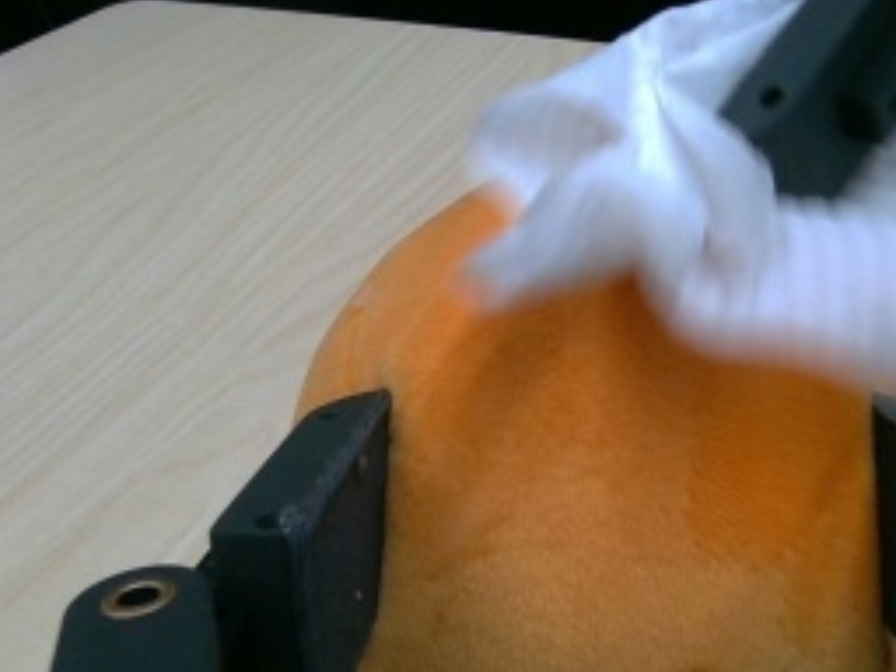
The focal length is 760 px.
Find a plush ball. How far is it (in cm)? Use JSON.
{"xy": [631, 659], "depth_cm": 7.8}
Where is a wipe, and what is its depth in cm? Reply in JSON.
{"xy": [838, 285], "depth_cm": 9.3}
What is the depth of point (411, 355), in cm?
9.0
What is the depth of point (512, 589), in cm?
8.1
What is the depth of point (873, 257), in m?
0.093
